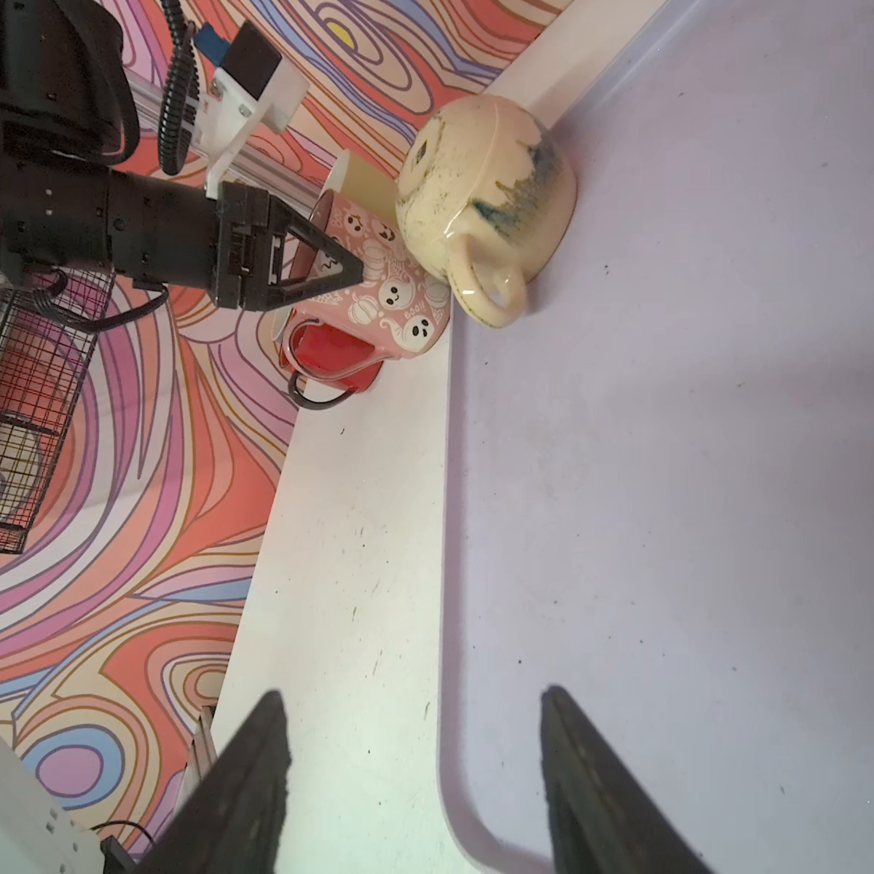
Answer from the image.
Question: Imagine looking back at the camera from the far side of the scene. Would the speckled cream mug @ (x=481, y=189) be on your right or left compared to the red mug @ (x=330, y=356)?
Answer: left

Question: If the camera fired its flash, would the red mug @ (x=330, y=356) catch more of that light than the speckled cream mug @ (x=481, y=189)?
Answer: no

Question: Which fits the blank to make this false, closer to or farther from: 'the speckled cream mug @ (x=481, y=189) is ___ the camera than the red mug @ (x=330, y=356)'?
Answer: farther from

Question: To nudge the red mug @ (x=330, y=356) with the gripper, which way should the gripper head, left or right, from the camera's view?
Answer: left

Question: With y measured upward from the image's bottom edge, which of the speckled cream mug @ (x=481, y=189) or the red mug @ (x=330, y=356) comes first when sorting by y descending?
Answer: the speckled cream mug

